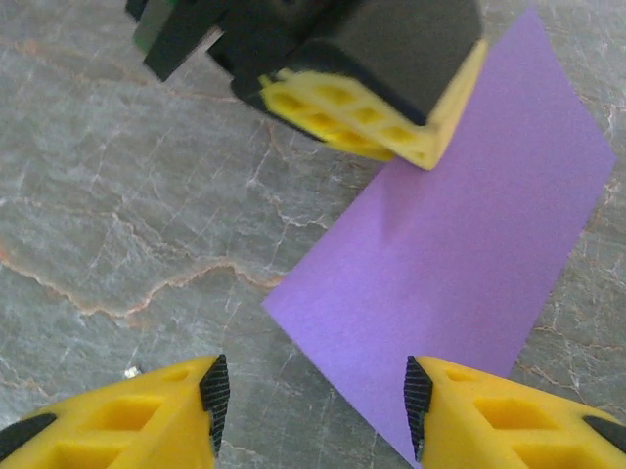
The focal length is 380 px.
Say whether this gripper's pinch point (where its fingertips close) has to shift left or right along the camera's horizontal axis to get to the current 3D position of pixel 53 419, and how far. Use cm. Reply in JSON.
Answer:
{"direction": "left", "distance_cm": 4.5}

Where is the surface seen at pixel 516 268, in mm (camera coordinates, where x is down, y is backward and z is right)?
(15, -155, 82)

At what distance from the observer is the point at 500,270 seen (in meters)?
0.150

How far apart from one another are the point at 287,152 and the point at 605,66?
21.1cm

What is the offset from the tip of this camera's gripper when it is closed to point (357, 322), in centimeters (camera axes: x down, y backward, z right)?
(-0.7, -2.6, 1.2)

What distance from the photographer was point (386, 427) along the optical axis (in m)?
0.126

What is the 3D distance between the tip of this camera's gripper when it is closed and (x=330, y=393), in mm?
54

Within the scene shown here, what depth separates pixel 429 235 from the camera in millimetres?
133

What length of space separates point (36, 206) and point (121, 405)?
135 millimetres

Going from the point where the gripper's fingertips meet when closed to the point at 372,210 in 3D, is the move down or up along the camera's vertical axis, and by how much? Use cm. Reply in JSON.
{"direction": "up", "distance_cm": 4.2}

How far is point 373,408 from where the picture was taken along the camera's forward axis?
123 millimetres

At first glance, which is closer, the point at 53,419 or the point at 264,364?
the point at 53,419

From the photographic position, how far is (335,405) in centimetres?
13.9

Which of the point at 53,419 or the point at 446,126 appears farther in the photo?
the point at 446,126

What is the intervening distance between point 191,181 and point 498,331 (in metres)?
0.146

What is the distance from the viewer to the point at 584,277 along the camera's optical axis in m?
0.170

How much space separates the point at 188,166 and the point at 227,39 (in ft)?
0.322

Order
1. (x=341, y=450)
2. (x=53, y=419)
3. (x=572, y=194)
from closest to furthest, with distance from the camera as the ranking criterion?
(x=53, y=419) < (x=341, y=450) < (x=572, y=194)

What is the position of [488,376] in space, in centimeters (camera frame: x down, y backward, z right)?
(3.0, -7.9, 3.6)

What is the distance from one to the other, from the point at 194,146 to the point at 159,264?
6.2cm

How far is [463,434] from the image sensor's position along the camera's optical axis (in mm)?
61

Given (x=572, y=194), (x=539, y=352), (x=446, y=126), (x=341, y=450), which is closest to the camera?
(x=446, y=126)

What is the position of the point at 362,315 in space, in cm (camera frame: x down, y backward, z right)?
(2.6, -12.0, 1.4)

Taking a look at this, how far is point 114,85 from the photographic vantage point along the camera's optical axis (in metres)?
0.199

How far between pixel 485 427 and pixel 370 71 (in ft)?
0.236

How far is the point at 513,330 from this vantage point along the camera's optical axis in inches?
5.91

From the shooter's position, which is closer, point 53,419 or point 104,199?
point 53,419
